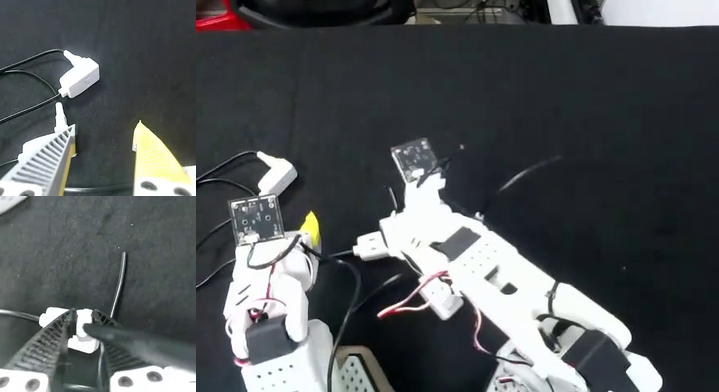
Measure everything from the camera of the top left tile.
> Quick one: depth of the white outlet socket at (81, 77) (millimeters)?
223 mm
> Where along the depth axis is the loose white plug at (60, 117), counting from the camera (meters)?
0.207 m
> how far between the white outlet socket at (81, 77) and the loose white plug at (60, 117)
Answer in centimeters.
5.4 cm
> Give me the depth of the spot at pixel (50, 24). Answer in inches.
12.5 in
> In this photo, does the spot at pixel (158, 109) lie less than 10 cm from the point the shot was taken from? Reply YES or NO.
NO
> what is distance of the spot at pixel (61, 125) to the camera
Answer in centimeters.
19.8 cm
